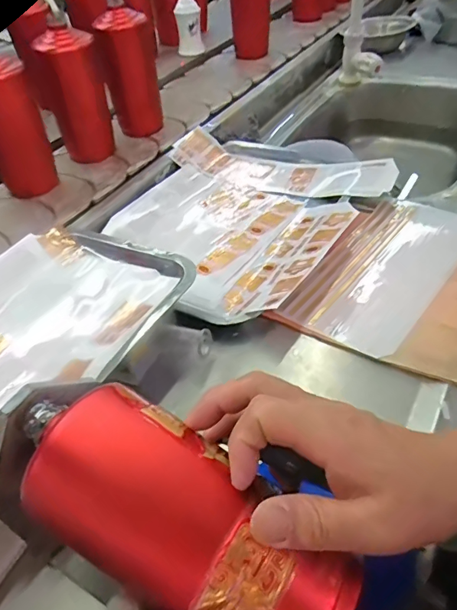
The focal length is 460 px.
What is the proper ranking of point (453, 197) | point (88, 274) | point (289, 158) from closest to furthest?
1. point (88, 274)
2. point (453, 197)
3. point (289, 158)

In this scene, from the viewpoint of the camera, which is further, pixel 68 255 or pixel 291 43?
pixel 291 43

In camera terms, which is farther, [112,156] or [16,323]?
[112,156]

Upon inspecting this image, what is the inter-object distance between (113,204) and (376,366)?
399mm

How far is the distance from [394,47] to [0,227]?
93.4cm

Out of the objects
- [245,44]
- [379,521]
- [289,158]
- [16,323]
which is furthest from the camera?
[245,44]

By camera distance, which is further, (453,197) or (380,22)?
(380,22)

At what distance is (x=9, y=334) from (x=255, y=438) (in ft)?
0.991

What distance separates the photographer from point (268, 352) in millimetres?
447

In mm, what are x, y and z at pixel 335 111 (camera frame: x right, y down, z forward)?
(204, -370, 876)

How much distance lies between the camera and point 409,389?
15.40 inches

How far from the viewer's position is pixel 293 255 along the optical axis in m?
0.512

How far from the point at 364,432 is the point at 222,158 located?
582mm

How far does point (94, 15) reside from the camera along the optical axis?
2.180 ft

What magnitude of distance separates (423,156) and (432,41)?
32.8 centimetres

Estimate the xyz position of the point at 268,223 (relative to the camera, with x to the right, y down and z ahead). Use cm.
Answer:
(5.0, -10.4, 58.0)

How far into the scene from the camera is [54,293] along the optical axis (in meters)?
0.463

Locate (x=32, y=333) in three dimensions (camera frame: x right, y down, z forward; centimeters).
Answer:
(-18.2, 2.6, 42.6)

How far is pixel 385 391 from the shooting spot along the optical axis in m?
0.396

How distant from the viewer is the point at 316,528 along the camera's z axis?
7.83 inches

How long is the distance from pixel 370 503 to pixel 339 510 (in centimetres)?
1.4

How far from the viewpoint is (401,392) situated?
39.2 cm

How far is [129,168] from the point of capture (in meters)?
0.683
